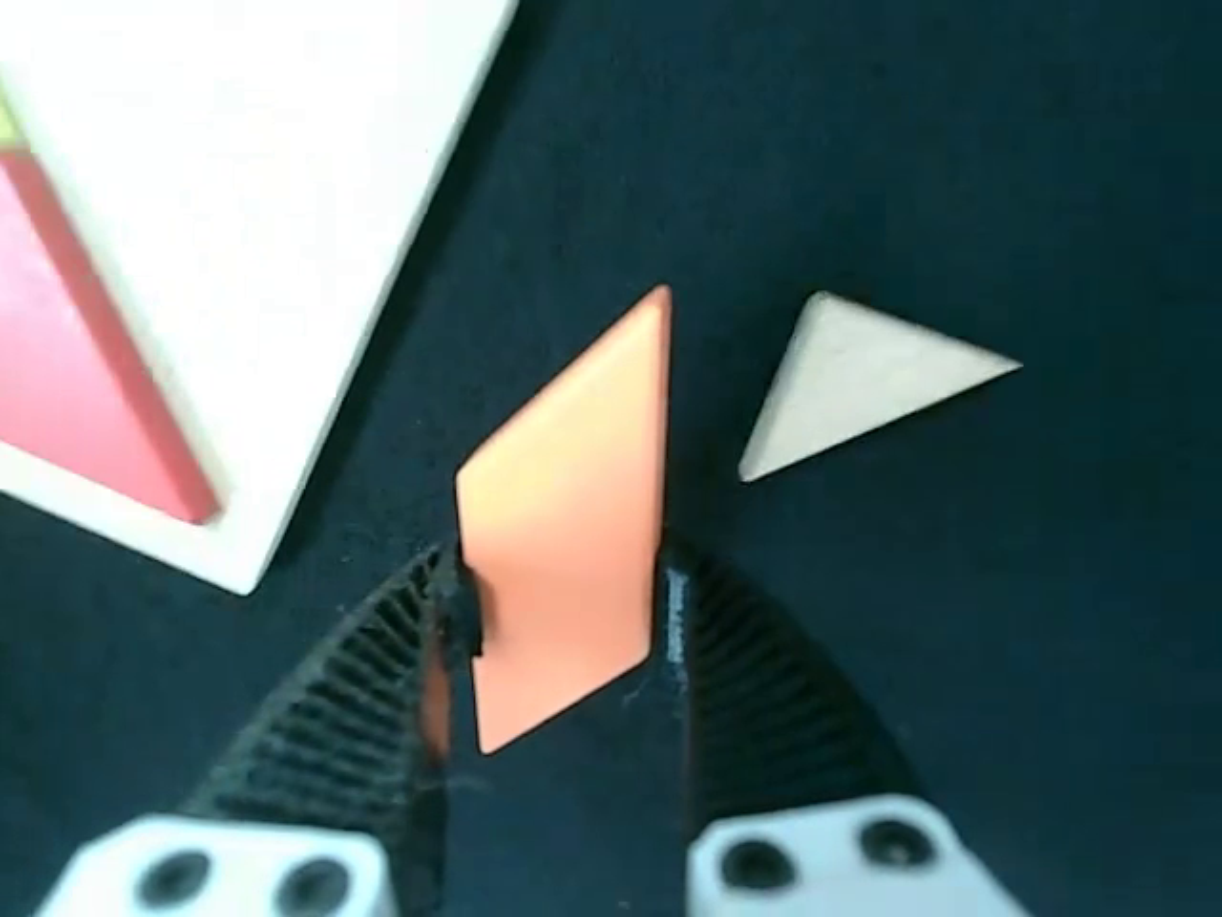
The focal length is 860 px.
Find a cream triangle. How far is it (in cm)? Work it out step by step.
Pixel: (860, 379)
Edge pixels: (825, 291), (882, 424)
Span in the image = sqrt((882 - 825)**2 + (424 - 291)**2) = 145 px
Real span ~ 2.5 cm
Depth = focal length * real span / span in the image = 860 * 2.5 / 145 = 14.8 cm
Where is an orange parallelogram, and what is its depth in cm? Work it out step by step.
Pixel: (568, 512)
Edge pixels: (459, 515), (660, 522)
Span in the image = sqrt((660 - 459)**2 + (522 - 515)**2) = 201 px
Real span ~ 2.9 cm
Depth = focal length * real span / span in the image = 860 * 2.9 / 201 = 12.4 cm
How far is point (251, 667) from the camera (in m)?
0.18
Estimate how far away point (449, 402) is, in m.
0.16
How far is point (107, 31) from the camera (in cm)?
13.6
